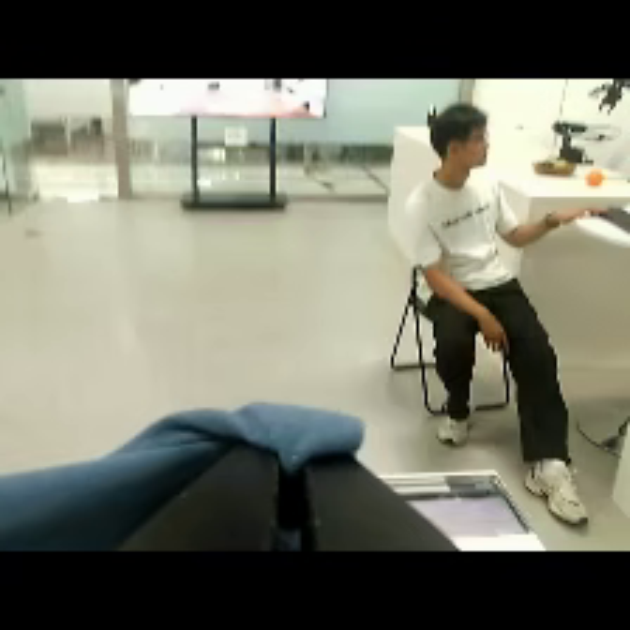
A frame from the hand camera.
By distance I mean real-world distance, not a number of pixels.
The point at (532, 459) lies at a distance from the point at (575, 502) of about 0.19 metres.
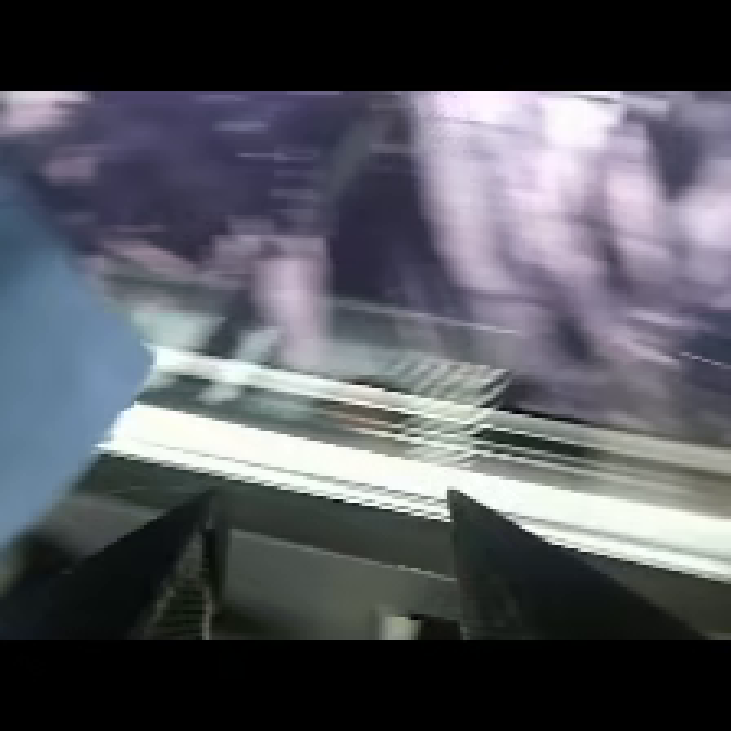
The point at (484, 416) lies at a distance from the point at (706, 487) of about 0.11 metres.
